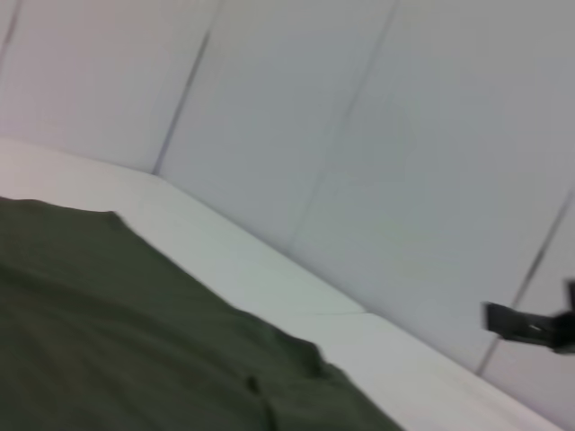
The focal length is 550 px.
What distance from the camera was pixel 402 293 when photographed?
2.885 feet

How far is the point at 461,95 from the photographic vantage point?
856 mm

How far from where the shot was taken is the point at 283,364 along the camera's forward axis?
52.1cm

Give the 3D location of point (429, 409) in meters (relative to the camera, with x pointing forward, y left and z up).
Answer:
(0.594, -0.160, -0.206)

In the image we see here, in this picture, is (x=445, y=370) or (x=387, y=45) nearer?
(x=445, y=370)

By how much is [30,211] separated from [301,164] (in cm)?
50.0

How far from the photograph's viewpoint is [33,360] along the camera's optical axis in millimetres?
369

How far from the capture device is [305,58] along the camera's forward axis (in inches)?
40.05

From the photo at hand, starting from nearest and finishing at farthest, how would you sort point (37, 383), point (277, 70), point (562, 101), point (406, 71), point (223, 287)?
1. point (37, 383)
2. point (223, 287)
3. point (562, 101)
4. point (406, 71)
5. point (277, 70)

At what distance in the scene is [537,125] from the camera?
2.606ft

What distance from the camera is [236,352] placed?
505 millimetres

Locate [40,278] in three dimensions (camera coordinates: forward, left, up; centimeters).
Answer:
(48.1, 21.0, -5.2)

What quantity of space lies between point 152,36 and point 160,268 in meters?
0.589

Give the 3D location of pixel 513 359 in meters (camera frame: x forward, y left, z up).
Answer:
(0.785, -0.329, -0.200)

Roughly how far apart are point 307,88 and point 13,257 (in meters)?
0.646

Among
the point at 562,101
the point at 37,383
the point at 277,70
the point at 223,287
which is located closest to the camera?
the point at 37,383

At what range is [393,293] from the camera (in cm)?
88.8

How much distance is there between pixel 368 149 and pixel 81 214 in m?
0.478

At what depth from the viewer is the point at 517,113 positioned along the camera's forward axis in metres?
0.810

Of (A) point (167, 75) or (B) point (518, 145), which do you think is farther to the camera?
(A) point (167, 75)

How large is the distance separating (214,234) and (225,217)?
17.1cm

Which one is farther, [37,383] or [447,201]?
[447,201]

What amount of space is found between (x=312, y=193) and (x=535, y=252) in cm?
37.8
